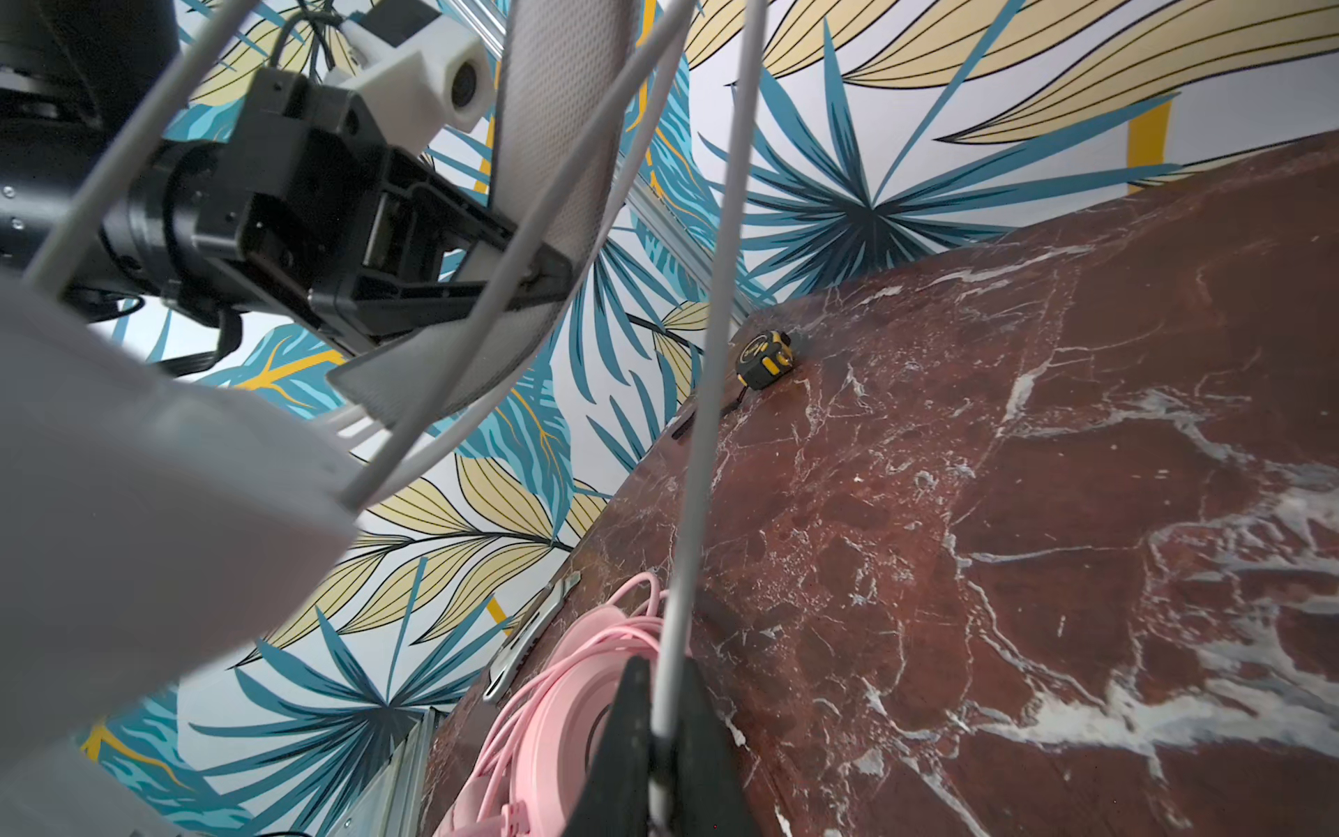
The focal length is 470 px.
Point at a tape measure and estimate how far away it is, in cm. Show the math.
Location: (764, 361)
Endpoints: (738, 376), (790, 342)
Span in pixels = √((790 - 738)² + (376 - 342)²) = 62 px
Real span ≈ 6.5 cm
Distance = focal length · real span / span in pixels = 470 · 6.5 / 62 = 49.3 cm
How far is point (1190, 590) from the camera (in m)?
0.166
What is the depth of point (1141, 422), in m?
0.212
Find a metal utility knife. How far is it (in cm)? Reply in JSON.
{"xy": [541, 612], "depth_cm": 55.4}
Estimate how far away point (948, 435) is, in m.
0.290
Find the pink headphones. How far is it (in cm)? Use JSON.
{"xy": [523, 789], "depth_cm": 21.2}
